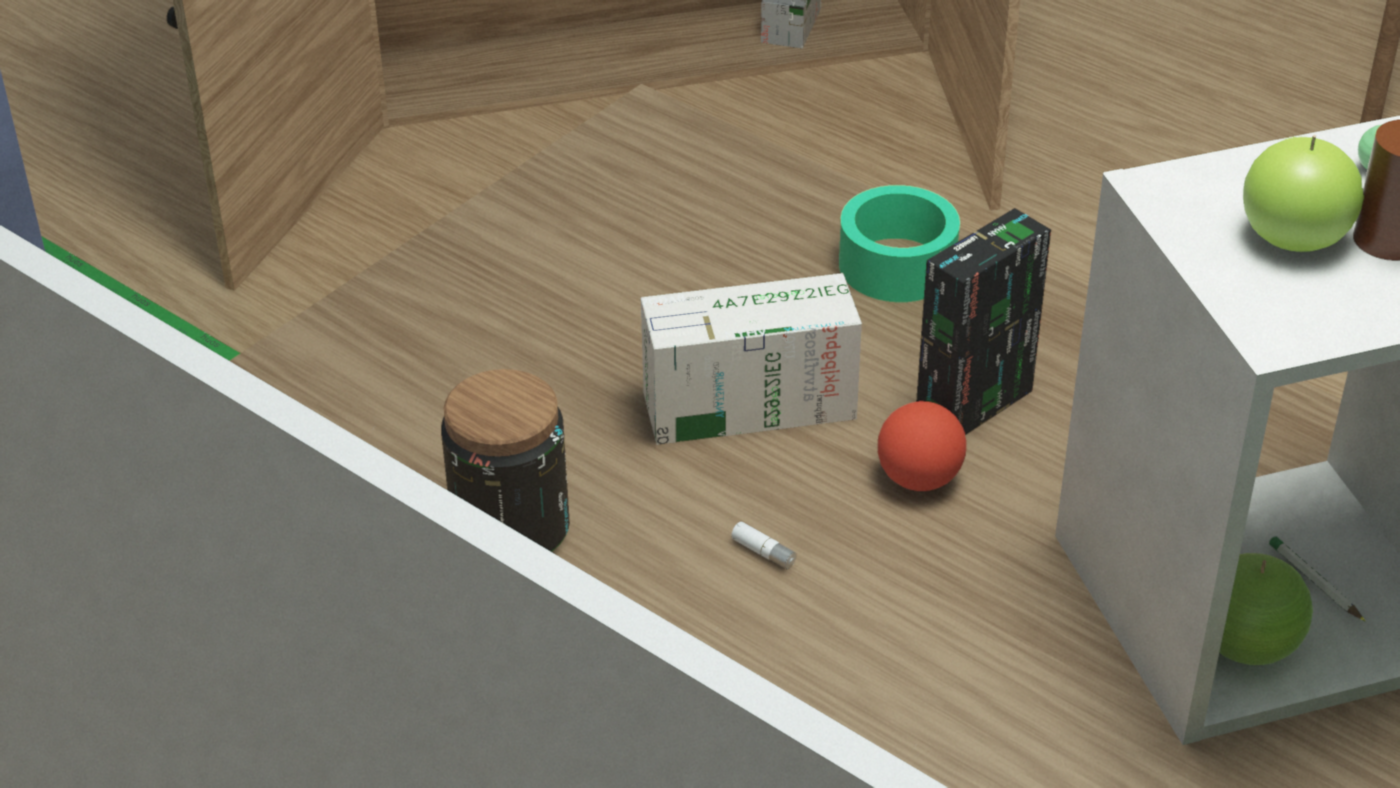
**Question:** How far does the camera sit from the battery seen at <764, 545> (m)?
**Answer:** 1.66

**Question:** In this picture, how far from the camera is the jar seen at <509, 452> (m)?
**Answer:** 1.59

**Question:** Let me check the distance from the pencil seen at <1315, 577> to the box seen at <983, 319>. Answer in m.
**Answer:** 0.30

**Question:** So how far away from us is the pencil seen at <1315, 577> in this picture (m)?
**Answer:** 1.62

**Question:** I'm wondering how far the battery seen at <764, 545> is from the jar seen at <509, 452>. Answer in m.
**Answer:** 0.21

